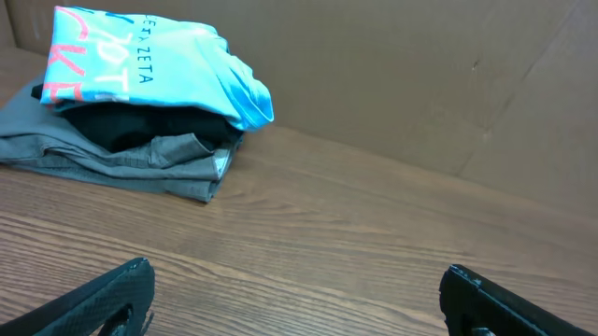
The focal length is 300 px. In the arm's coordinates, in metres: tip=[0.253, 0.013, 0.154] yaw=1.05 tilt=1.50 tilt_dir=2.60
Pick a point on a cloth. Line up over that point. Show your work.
Cloth: at (140, 60)
Where the gripper would land: below the picture
Gap right in the picture ≈ -0.176 m
Gap up in the picture ≈ 0.293 m
Picture right, in the arm's axes = (cos(yaw), sin(yaw)) = (cos(1.05), sin(1.05)) = (0.498, 0.867)
Picture up, in the arm's axes = (-sin(yaw), cos(yaw)) = (-0.867, 0.498)
Move = gap right × picture right + gap up × picture up = -0.176 × (0.498, 0.867) + 0.293 × (-0.867, 0.498) = (-0.342, -0.007) m
Goal = tip + move = (0.253, 0.013) + (-0.342, -0.007) = (-0.089, 0.006) m
Distance to move = √((-0.342)² + (-0.007)²) = 0.342 m
Lined up already (within 0.02 m)? 0.342 ≥ 0.02, so no
